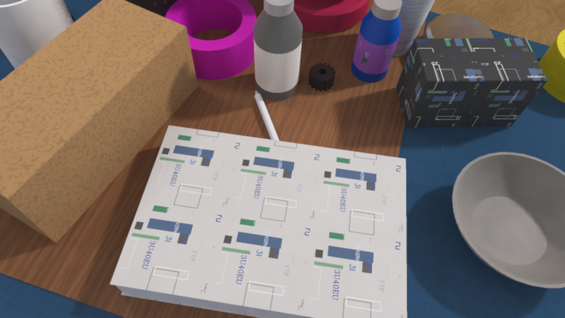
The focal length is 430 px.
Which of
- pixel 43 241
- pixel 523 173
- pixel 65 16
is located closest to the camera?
pixel 43 241

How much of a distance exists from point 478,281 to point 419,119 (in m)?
0.181

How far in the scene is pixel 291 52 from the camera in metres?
0.452

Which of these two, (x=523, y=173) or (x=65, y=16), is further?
(x=65, y=16)

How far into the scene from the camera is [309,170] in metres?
0.422

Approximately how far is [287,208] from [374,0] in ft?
0.796

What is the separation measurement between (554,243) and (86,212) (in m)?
0.462

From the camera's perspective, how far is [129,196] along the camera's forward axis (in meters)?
0.438

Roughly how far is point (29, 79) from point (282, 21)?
0.803 ft

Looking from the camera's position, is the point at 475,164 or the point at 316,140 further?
the point at 316,140

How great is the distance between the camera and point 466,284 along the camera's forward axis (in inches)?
15.77

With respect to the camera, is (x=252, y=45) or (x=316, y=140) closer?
(x=316, y=140)

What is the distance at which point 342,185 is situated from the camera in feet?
1.357

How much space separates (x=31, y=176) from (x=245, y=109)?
0.776ft

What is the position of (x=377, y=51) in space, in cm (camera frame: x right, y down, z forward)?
(10.9, -12.3, 48.9)

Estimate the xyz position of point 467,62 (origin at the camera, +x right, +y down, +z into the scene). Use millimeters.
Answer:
(193, -100, 445)

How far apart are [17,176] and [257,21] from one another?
26.3 cm

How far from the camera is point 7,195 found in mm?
333

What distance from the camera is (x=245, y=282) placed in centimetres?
36.0

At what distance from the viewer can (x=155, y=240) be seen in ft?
1.241

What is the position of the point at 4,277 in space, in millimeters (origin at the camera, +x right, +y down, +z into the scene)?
(-255, 108, 391)

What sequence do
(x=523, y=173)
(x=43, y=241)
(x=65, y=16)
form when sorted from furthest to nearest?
(x=65, y=16) → (x=523, y=173) → (x=43, y=241)

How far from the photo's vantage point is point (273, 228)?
0.388m
